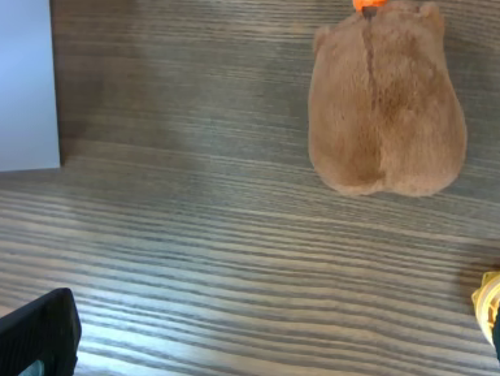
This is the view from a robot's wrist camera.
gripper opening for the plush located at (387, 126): 7.4 cm.
